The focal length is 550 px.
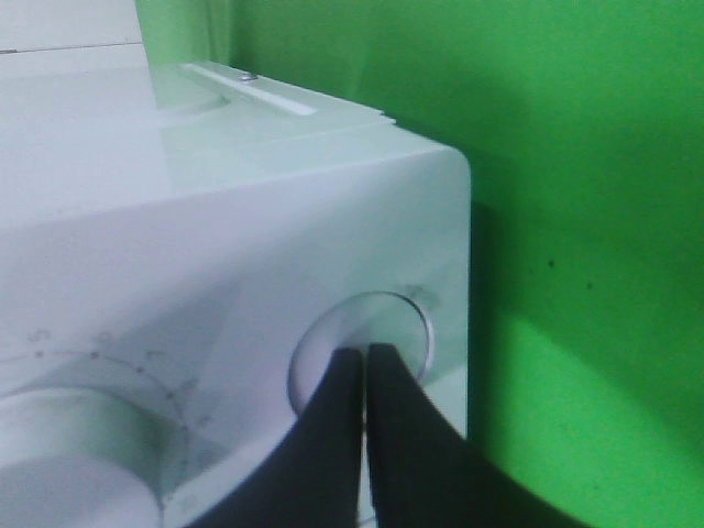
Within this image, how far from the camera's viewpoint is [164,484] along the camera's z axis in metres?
0.104

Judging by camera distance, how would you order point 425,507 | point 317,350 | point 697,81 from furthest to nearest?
point 317,350 > point 697,81 > point 425,507

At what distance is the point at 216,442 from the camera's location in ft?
0.349

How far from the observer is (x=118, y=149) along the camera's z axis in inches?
4.86

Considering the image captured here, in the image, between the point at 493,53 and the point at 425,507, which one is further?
the point at 493,53

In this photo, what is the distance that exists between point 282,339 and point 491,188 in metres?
0.065

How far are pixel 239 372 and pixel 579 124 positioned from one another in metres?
0.082

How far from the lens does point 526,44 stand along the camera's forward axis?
0.396ft

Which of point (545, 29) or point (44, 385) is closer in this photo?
point (44, 385)

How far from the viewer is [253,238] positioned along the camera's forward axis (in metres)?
0.099

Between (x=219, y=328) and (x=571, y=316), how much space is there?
0.075 metres

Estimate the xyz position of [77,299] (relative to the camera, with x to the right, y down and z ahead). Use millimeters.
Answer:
(-44, 9, 89)

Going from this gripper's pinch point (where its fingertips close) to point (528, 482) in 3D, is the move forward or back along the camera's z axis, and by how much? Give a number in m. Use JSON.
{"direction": "forward", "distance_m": 0.025}

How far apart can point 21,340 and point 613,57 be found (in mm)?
112

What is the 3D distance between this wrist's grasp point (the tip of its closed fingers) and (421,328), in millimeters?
20

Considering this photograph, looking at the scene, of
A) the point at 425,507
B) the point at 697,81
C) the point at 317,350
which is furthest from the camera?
the point at 317,350

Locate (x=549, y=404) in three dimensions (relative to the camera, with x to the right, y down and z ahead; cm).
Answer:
(4.7, 3.8, 13.2)

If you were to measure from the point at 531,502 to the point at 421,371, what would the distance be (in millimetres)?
59

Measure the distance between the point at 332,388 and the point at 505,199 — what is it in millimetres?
65

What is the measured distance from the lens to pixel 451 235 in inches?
4.68

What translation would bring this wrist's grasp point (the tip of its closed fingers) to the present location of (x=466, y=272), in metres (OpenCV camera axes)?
(0.026, -0.025, 0.003)

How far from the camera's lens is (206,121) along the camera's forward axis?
15.1 centimetres

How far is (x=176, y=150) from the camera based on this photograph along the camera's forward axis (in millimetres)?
121

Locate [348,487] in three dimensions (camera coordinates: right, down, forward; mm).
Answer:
(-1, 31, 69)

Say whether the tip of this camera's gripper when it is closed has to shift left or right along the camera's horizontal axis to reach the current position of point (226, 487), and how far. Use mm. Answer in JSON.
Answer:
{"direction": "left", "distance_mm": 25}

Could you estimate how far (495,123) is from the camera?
0.436 ft

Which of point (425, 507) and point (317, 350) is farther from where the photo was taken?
point (317, 350)
